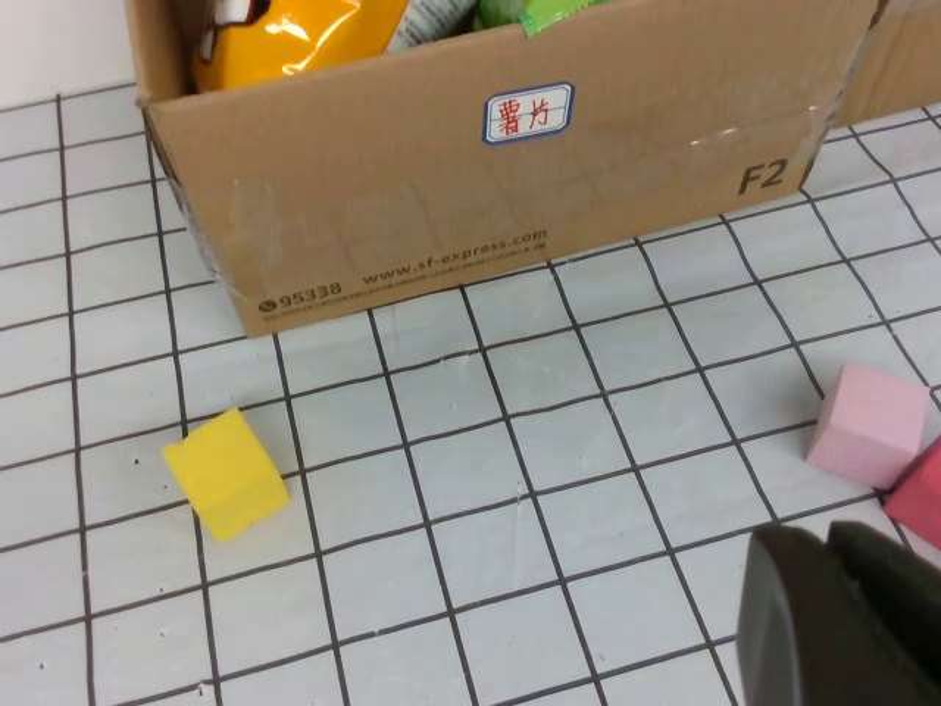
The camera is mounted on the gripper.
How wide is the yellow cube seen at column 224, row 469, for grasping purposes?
approx. 3.5 centimeters
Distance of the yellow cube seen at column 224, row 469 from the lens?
approx. 37.1 centimeters
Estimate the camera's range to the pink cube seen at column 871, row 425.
approx. 37.7 centimeters
